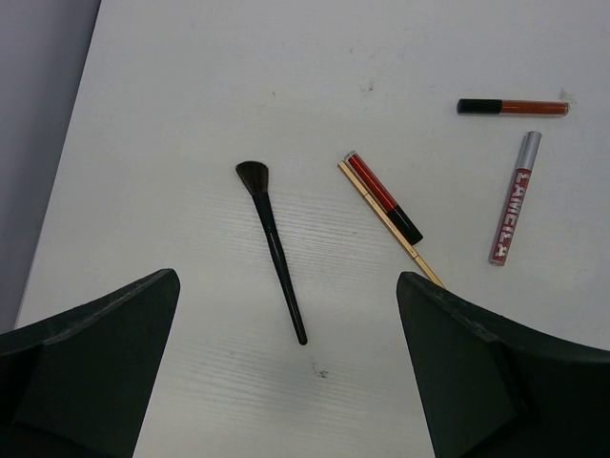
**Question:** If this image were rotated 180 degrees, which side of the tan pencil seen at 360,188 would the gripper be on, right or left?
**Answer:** Right.

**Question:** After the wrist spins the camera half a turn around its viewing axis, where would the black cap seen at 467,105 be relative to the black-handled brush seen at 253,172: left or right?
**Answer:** Left.

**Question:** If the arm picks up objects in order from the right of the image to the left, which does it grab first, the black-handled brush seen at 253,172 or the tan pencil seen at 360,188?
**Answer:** The tan pencil.

